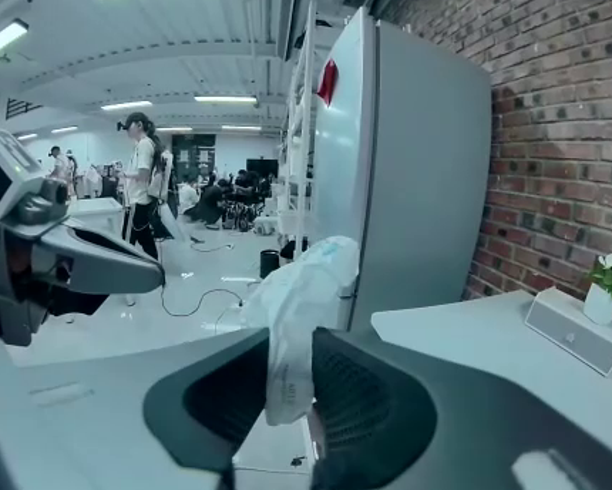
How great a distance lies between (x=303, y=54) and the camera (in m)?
1.063

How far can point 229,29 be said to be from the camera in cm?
186.1

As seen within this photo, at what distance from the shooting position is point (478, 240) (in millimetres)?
730

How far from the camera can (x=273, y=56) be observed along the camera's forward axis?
2.317 metres

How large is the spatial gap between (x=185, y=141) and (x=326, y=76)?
3775mm

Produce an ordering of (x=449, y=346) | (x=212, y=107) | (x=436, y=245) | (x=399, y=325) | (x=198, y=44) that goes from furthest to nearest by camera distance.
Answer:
(x=212, y=107)
(x=198, y=44)
(x=436, y=245)
(x=399, y=325)
(x=449, y=346)

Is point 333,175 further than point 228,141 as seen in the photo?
No

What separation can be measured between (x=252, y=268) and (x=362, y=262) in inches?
72.60

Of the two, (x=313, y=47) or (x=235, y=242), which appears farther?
(x=235, y=242)

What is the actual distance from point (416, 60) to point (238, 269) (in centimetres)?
219.5

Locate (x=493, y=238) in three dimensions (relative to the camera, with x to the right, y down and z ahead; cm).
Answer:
(70.2, -0.9, 66.8)

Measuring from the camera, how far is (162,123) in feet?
10.360

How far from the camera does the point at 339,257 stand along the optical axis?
114 millimetres

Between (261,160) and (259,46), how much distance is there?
1.802 m

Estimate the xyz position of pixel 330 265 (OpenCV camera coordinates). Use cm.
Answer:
(1.3, 1.1, 11.1)

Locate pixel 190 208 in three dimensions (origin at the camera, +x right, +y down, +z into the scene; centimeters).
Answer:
(-206.2, -62.1, 348.0)

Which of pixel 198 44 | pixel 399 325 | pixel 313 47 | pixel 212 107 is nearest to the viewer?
pixel 399 325

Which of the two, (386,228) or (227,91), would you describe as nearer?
(386,228)

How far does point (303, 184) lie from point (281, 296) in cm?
96.7

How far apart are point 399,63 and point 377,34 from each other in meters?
0.099

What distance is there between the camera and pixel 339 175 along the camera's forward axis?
2.050 ft

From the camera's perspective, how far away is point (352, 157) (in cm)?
53.5

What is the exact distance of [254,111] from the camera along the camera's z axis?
3326mm
